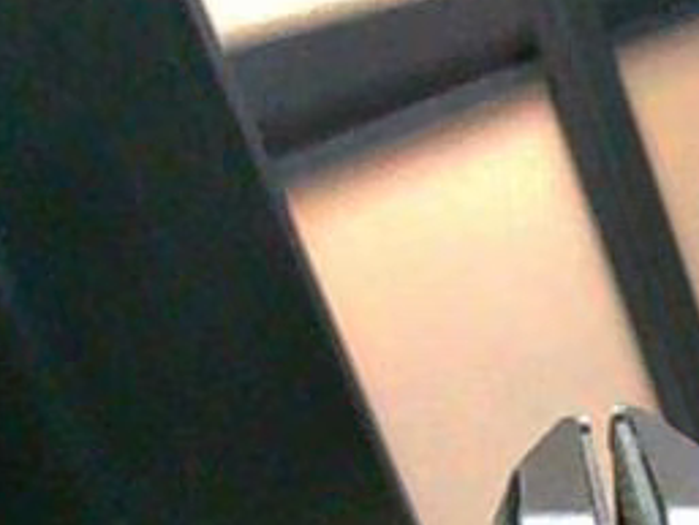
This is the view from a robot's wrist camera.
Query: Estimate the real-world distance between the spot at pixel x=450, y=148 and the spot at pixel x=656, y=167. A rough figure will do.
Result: The distance is about 7 inches.
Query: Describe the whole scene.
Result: This is a blurry close-up with a large, very dark surface filling the left side. To the right, dark bars cross in front of or around bright, peach-coloured areas, a bit like a frame. The tips of a metal gripper poke in from the bottom edge.
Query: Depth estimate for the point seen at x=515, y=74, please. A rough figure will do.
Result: About 31 inches.
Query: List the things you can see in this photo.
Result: Gripper jaws, dark bars, a large dark surface, pale peach-coloured areas
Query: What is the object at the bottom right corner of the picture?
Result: It is the metal tip of a gripper, with two grey jaws close together.
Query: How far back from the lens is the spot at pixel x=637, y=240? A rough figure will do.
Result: Its depth is about 32 inches.
